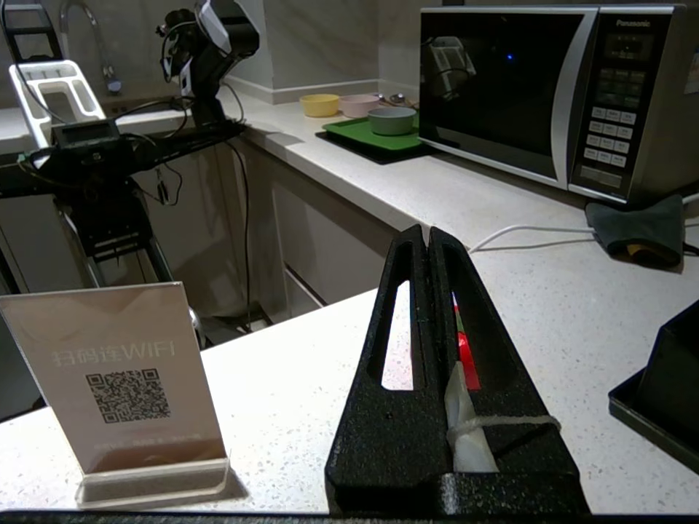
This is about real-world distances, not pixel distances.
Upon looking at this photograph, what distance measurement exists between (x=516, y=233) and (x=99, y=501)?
1.799ft

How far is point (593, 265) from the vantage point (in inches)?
22.01

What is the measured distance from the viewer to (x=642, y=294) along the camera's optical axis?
499 millimetres

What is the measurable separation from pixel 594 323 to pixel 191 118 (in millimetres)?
1240

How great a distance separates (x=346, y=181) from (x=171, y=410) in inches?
24.00

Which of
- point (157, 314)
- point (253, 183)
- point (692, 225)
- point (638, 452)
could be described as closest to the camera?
point (157, 314)

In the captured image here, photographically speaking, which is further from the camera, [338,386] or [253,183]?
[253,183]

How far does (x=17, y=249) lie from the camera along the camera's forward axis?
4.567ft

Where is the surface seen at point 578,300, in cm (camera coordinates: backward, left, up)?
(-49.5, -24.8, -4.2)

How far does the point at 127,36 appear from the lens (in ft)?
5.579

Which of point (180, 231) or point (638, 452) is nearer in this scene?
point (638, 452)

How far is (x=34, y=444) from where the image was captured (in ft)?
1.236

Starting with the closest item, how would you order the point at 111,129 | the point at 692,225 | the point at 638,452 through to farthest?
the point at 638,452 → the point at 692,225 → the point at 111,129

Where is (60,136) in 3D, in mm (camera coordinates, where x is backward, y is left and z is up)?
(-979, 567, 248)

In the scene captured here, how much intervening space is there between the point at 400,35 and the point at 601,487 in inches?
56.20

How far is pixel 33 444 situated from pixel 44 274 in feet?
4.120

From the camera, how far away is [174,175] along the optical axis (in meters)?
1.511

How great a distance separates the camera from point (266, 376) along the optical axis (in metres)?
0.424

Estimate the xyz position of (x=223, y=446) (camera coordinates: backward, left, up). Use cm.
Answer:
(-33.5, 8.7, -12.9)

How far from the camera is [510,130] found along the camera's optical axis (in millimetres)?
756

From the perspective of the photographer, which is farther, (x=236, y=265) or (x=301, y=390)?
(x=236, y=265)

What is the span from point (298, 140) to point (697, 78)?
0.770m

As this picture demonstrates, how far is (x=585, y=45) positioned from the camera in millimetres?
603
